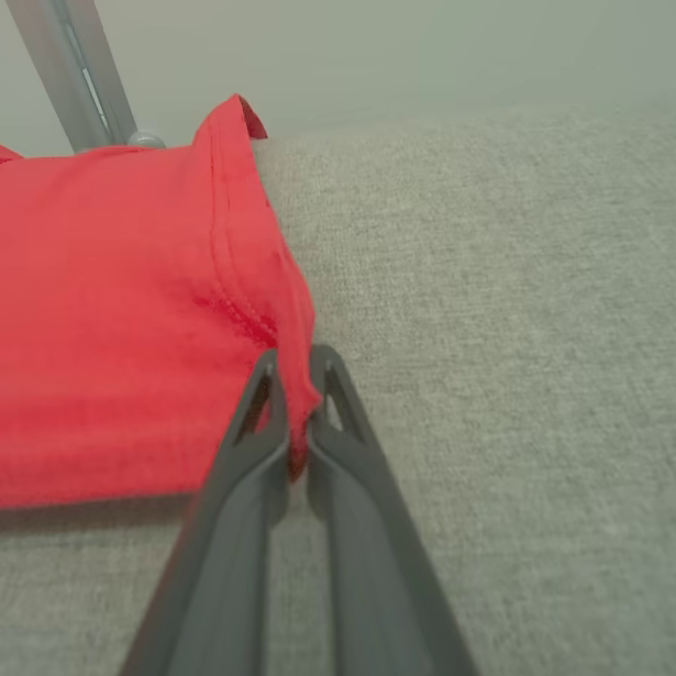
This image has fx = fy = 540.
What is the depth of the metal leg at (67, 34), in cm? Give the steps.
Actual size ~ 7.4 cm
Endpoints: (27, 52), (100, 21)
Apparent size = sqrt((100 - 27)**2 + (52 - 21)**2) = 79 px
Depth = focal length * actual size / apparent size = 540 * 7.4 / 79 = 50.6 cm
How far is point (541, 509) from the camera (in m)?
0.11
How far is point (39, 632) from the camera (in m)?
0.10
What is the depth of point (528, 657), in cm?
8.9
